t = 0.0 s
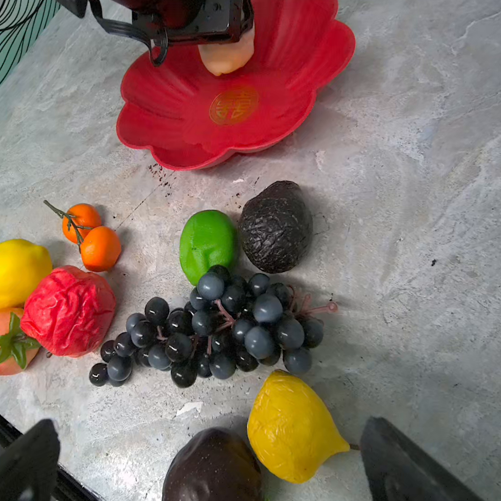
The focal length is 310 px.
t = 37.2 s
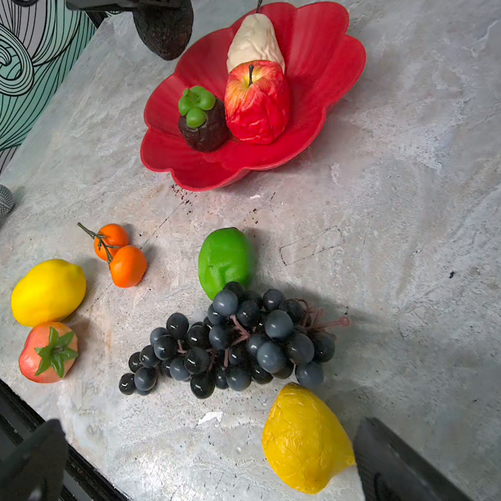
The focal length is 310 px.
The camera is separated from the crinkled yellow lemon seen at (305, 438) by 176 mm.
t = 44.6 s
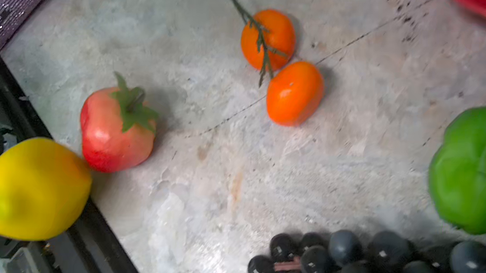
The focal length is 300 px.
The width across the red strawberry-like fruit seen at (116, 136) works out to 59 mm.
